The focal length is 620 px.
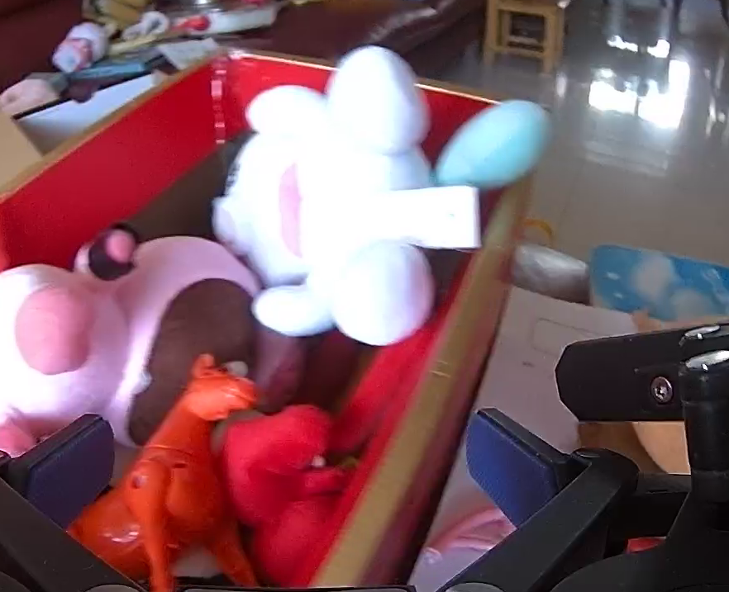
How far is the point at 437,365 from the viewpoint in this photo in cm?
23.9

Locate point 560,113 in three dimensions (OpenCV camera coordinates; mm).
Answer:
(797, -716, 2312)

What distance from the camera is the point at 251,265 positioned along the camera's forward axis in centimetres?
40.6

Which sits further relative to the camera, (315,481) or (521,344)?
(521,344)

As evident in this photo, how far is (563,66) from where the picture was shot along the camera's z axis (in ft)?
9.117

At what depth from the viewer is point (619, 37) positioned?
331.8 cm

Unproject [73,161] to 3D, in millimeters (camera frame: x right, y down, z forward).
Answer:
(-187, -87, 361)

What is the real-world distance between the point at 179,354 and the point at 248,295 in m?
0.064

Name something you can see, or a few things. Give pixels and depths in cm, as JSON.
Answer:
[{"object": "orange toy horse", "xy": [186, 456], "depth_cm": 29.0}, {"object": "pink plush", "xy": [87, 324], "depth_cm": 25.3}, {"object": "light blue ear", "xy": [494, 144], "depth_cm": 31.4}, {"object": "wooden chair", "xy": [519, 2], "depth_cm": 255.7}, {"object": "red plush", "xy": [283, 480], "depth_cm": 29.6}, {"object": "red cardboard box", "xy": [399, 439], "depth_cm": 21.4}]

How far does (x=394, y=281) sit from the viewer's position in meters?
0.292

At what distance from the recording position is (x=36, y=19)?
129.9 centimetres

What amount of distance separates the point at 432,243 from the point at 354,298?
47 millimetres

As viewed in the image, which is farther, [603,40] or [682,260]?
[603,40]

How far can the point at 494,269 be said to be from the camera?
0.949ft

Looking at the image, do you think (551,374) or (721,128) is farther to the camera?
(721,128)

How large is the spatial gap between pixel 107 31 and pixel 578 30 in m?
2.937

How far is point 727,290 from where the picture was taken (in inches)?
24.70

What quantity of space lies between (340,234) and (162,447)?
5.62 inches
